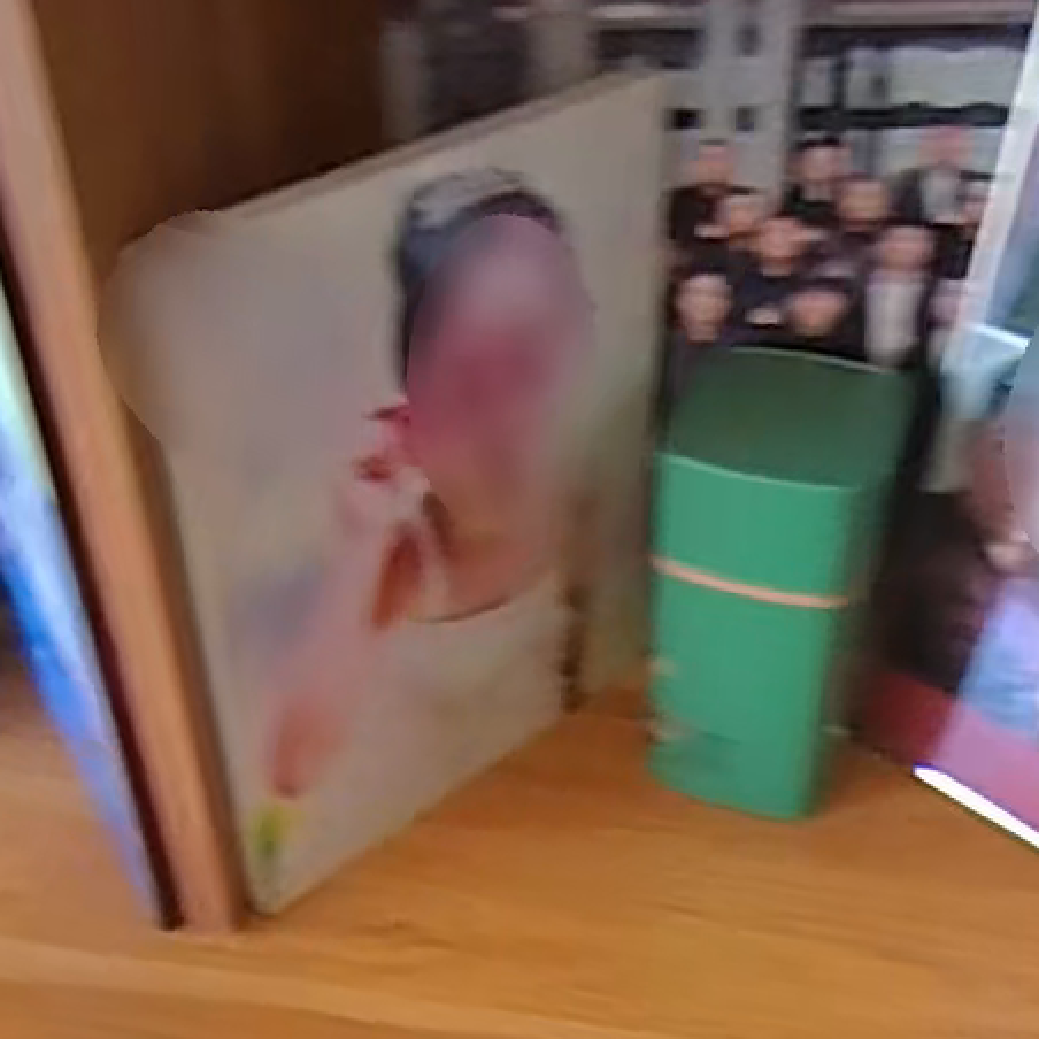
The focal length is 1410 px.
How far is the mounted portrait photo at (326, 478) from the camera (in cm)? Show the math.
Opposite edges: (652, 75), (263, 908)
Physical span ≈ 30.5 cm
Span in the image = √((652 − 263)² + (908 − 75)²) = 919 px
Distance = focal length × physical span / span in the image = 1410 × 30.5 / 919 = 46.8 cm
